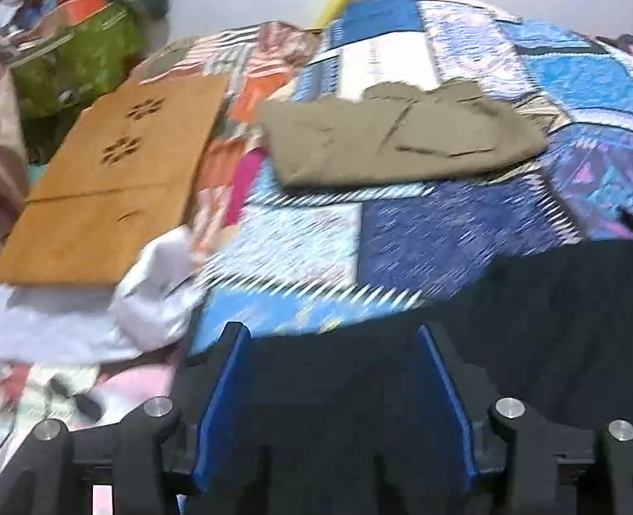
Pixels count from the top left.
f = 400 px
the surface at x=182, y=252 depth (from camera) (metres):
0.423
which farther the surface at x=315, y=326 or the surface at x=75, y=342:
surface at x=75, y=342
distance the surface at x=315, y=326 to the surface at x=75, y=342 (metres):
0.387
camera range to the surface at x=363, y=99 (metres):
0.501
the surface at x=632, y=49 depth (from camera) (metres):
1.173
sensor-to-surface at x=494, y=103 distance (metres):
0.459
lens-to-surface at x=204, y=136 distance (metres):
0.599
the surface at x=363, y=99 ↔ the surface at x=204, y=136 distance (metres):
0.264
